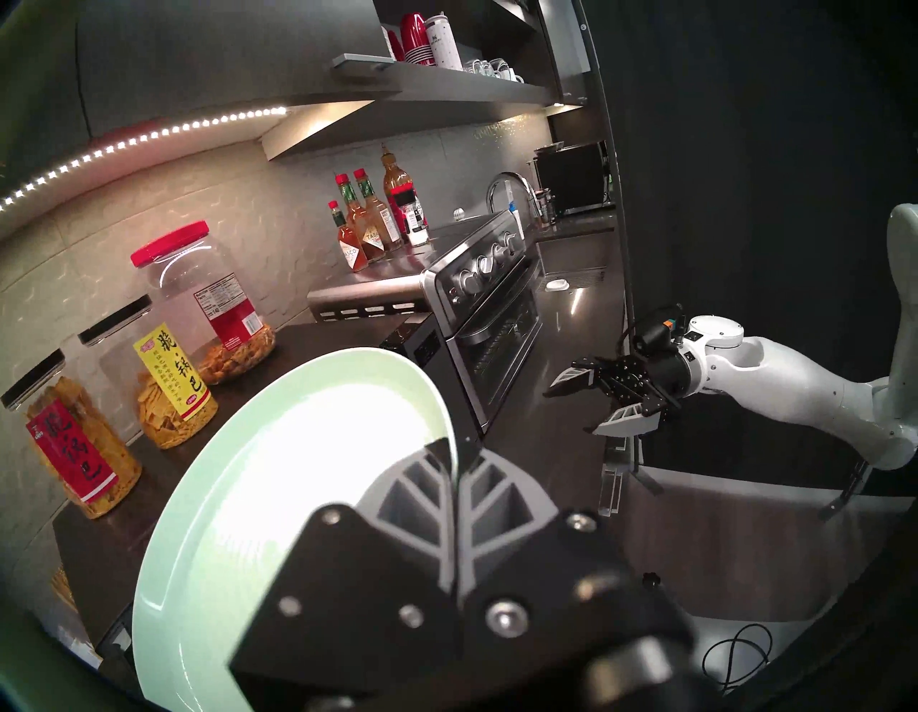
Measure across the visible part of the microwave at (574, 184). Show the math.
Actual span: about 35.4 cm
Edges: (568, 147), (579, 211)
Apparent span = sqrt((579 - 568)^2 + (211 - 147)^2) = 65 px
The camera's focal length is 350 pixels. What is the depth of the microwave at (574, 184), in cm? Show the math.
Depth = focal length * actual span / apparent span = 350 * 35.4 / 65 = 190.6 cm
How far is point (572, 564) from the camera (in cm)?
6.2
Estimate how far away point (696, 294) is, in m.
0.895
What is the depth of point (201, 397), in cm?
40.1
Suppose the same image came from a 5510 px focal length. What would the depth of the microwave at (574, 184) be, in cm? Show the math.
Depth = focal length * actual span / apparent span = 5510 * 35.4 / 65 = 3000.8 cm
